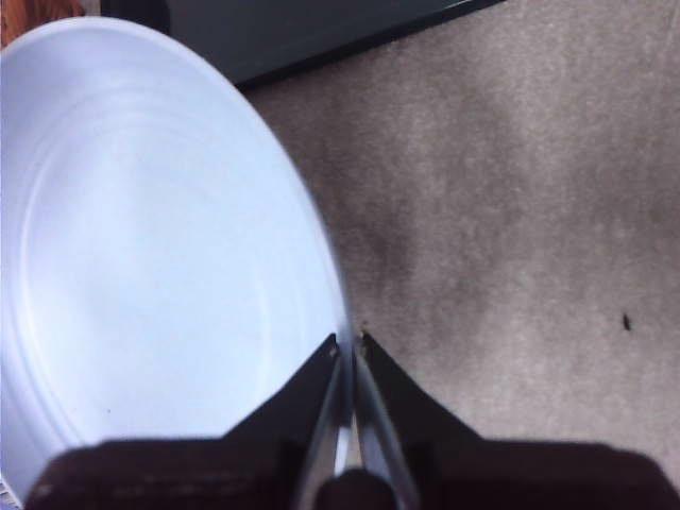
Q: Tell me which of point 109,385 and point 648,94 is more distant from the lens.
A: point 109,385
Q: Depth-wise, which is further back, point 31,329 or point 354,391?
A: It would be point 31,329.
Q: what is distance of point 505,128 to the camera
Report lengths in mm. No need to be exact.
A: 186 mm, roughly.
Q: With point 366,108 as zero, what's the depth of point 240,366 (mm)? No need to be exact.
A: Just about -44 mm.
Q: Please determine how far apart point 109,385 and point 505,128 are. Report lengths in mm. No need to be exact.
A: 193 mm
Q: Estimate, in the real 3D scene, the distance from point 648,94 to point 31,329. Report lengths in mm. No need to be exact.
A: About 261 mm.
